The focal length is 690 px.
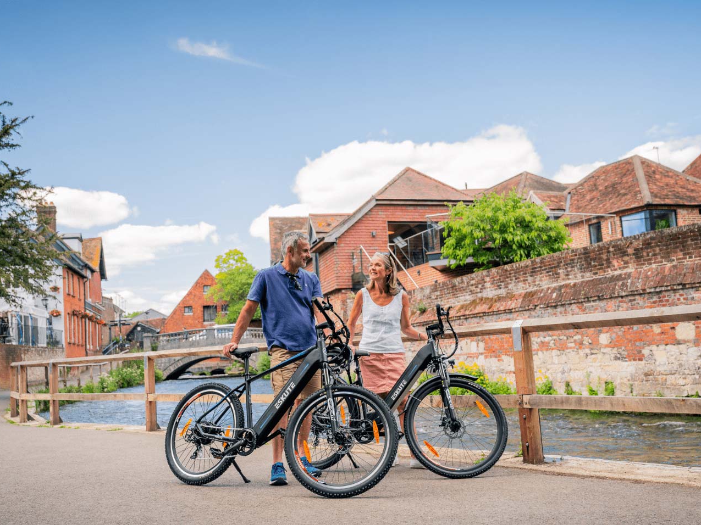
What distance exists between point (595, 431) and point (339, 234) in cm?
2503

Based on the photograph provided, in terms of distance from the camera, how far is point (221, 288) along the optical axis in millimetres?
69008

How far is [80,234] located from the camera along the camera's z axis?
173 feet

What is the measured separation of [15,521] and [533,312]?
41.9ft

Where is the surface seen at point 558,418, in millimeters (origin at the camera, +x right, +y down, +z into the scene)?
(3675, 2759, 12151)

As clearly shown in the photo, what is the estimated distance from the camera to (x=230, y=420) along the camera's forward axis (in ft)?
15.8

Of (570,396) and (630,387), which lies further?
(630,387)

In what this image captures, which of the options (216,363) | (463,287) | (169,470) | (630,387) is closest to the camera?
(169,470)

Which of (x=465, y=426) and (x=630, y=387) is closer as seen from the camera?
(x=465, y=426)

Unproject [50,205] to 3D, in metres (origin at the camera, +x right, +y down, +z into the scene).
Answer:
(-19.69, -3.77, 44.88)

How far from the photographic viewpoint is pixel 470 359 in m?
17.6

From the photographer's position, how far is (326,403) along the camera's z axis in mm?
4335

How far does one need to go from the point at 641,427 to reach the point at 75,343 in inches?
1609

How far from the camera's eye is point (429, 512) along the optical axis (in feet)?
12.0

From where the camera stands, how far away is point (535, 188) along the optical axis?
38973 mm

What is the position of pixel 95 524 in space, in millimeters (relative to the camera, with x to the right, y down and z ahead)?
(-1351, 1391, 3626)

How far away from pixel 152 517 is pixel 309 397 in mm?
1140

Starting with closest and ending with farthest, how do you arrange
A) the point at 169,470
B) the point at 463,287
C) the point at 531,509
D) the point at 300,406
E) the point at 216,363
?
1. the point at 531,509
2. the point at 300,406
3. the point at 169,470
4. the point at 463,287
5. the point at 216,363

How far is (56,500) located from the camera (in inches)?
170

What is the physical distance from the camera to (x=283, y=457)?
18.7 feet

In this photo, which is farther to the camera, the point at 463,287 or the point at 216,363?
the point at 216,363

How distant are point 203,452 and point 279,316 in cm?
110

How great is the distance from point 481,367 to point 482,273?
8.17 feet
